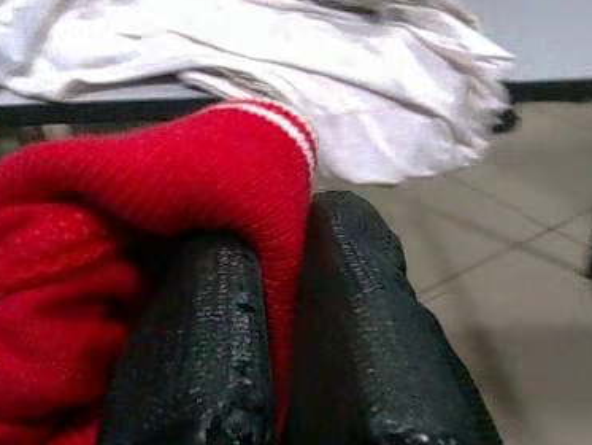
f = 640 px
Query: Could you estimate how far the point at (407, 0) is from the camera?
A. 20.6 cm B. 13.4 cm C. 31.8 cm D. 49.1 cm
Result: D.
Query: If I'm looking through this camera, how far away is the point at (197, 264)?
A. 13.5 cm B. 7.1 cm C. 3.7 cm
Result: B.
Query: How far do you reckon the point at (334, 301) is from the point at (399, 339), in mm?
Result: 9 mm
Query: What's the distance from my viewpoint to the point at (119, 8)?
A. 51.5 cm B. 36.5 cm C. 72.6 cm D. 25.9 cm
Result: A.
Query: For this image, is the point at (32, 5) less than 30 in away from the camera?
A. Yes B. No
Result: A.
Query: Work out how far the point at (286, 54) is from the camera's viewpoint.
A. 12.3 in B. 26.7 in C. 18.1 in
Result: C.
